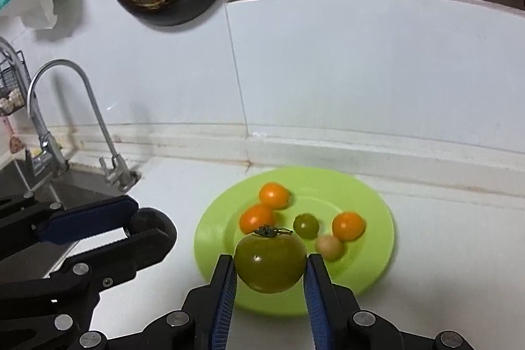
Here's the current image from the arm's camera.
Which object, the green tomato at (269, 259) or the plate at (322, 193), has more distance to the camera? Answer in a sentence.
Between the green tomato at (269, 259) and the plate at (322, 193), the more distant from the lens is the plate.
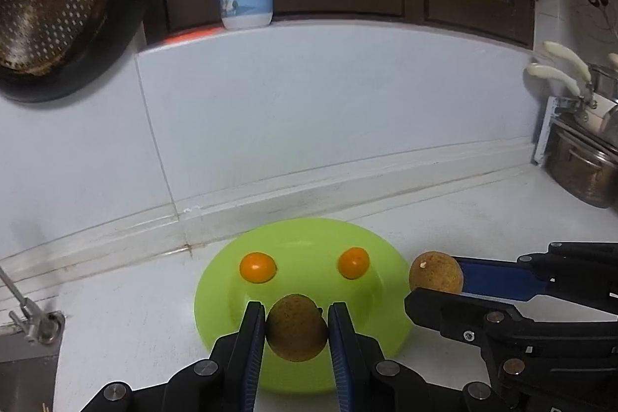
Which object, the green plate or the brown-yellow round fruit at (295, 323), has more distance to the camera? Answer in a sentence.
Between the green plate and the brown-yellow round fruit at (295, 323), the more distant from the lens is the green plate.
